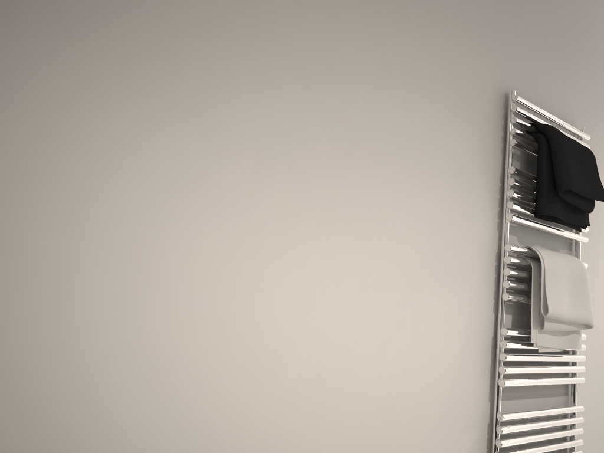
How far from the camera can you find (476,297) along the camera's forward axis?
1446mm

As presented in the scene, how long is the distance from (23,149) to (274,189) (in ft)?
1.49

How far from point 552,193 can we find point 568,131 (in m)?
0.41

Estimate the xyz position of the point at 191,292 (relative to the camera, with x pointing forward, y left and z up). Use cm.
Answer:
(93, 20, -15)

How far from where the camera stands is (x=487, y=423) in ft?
4.73

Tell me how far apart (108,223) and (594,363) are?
1.76 metres

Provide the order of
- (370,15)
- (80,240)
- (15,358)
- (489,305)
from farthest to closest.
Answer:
(489,305)
(370,15)
(80,240)
(15,358)

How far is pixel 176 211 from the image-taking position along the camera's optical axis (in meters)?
0.92

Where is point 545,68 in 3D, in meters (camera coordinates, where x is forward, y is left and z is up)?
(1.76, -0.82, 0.47)

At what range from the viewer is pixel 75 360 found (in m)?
0.81

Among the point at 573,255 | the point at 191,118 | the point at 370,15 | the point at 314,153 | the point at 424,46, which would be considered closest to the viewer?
the point at 191,118

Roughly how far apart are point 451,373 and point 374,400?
28 centimetres

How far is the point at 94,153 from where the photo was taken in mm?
841

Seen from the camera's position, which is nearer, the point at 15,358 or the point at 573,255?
the point at 15,358

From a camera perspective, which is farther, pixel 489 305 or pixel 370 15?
pixel 489 305

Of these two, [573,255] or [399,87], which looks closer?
[399,87]

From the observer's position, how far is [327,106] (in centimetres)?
115

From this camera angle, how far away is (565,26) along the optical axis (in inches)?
73.2

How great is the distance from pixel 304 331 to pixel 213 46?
59 centimetres

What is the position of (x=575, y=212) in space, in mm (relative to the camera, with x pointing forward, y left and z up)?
(1647, -861, -10)

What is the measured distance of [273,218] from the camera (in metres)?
1.05

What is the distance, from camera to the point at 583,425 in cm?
177

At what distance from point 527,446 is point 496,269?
1.78ft
